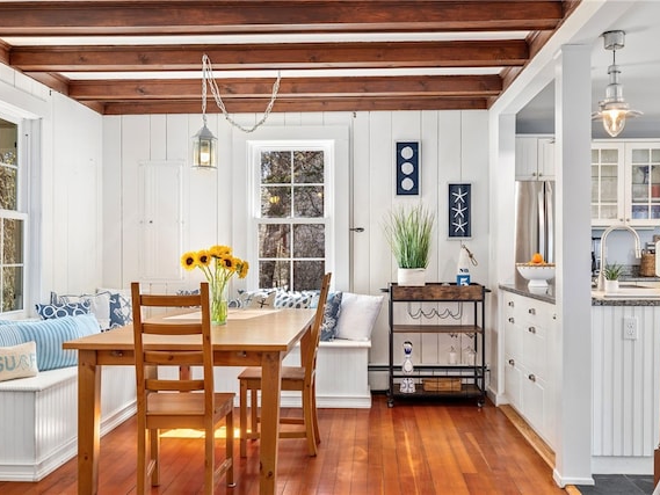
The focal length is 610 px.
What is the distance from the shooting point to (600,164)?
5.86 m

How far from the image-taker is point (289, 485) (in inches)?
127

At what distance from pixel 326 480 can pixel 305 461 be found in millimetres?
324

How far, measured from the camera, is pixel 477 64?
4123 mm

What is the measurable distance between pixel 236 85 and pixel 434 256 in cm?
226

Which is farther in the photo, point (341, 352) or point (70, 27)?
point (341, 352)

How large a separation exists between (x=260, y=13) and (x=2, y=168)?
226cm

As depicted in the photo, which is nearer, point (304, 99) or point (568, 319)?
point (568, 319)

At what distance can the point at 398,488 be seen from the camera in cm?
317

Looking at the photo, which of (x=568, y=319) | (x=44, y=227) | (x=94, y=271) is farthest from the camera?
(x=94, y=271)

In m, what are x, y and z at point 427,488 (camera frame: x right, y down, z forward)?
(0.51, 1.26, 3.16)

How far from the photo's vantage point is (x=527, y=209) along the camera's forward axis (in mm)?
5202

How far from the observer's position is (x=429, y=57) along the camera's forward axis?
4100 millimetres

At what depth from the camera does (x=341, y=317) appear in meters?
5.12

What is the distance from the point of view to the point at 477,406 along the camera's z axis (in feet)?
16.1

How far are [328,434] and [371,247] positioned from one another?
187 cm

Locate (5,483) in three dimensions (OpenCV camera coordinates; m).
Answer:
(-1.75, 1.28, 3.30)

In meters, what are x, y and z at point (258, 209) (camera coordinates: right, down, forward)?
(-0.66, -0.35, 5.56)

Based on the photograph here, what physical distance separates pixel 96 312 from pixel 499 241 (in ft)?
11.0

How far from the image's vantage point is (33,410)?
10.9 ft

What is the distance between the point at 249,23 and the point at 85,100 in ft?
8.17

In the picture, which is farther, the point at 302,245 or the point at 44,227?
the point at 302,245

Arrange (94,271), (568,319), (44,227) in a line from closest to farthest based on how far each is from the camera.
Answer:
(568,319) < (44,227) < (94,271)
